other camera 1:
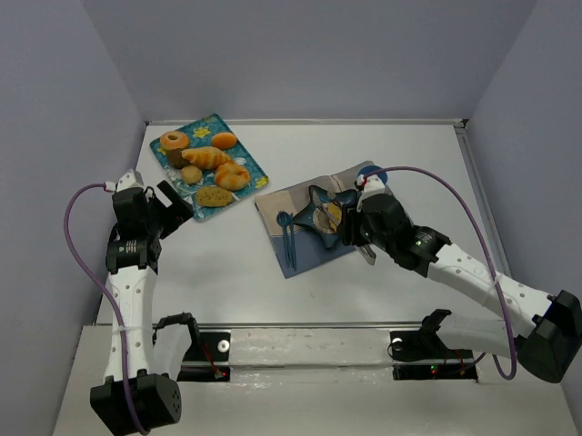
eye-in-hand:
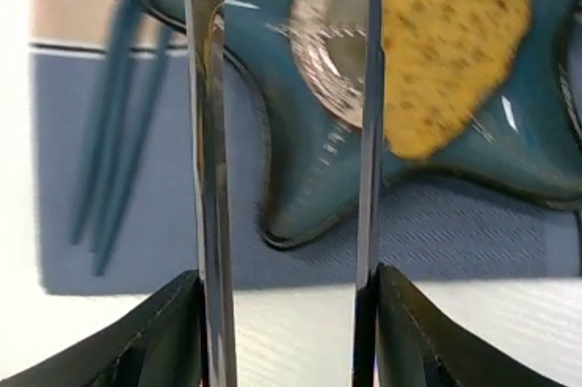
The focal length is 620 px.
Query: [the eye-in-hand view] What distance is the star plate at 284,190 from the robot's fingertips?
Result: 5.0 inches
